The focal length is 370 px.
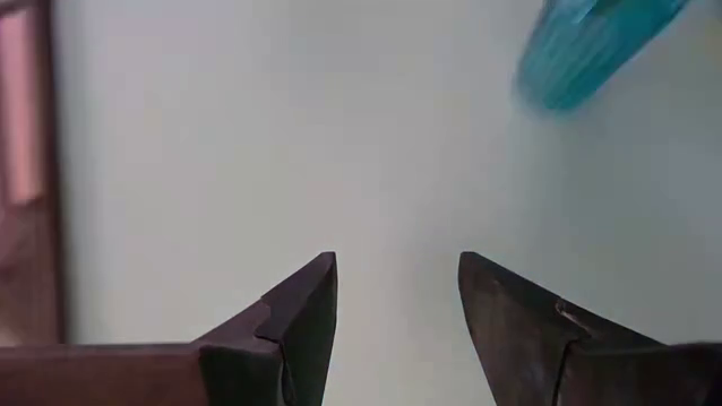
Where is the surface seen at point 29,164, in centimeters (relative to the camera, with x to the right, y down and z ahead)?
(-32.1, -3.7, 35.5)

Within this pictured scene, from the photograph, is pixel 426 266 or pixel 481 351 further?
pixel 426 266

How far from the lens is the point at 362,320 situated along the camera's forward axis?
0.946 ft

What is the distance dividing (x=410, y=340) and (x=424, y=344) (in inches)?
0.45

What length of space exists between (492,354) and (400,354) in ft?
0.70

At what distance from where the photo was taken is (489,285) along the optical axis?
8.3cm

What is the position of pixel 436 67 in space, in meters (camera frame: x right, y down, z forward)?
(0.060, -0.108, 0.290)

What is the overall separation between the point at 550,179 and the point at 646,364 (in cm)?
24.9

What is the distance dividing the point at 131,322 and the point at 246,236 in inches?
5.45

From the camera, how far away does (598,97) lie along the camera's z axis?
0.26 m

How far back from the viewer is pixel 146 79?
1.144ft

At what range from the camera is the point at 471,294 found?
0.10 metres

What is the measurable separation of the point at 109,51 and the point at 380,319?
36.4 centimetres

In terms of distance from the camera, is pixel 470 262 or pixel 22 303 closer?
pixel 470 262

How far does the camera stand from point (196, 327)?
31.9 centimetres

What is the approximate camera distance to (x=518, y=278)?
3.31 inches

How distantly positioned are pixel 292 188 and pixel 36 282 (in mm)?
265

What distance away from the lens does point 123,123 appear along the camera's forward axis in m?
0.35

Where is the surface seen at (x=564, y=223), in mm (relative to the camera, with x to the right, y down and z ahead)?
(147, 15, 262)

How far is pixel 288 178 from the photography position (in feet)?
1.02

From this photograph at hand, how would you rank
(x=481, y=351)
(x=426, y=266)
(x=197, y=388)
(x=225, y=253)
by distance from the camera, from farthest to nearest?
(x=225, y=253), (x=426, y=266), (x=481, y=351), (x=197, y=388)

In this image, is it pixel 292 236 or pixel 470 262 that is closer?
pixel 470 262

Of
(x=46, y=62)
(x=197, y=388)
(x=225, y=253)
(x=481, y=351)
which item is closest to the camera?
(x=197, y=388)
